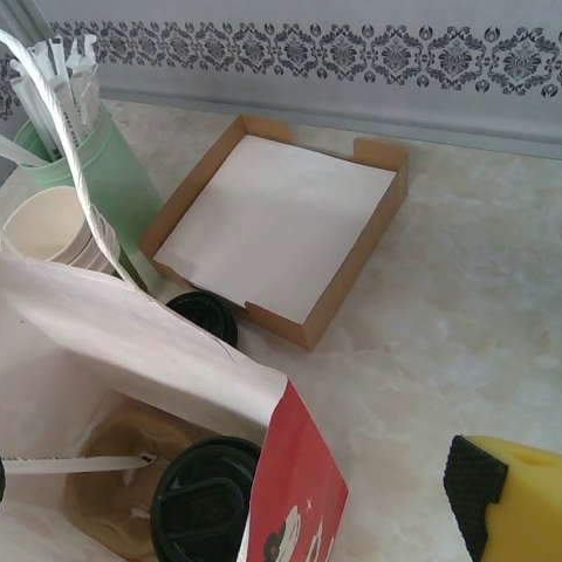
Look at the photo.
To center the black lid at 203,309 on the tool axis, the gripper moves 2 cm left and 15 cm down.
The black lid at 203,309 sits 36 cm from the gripper's fingertips.
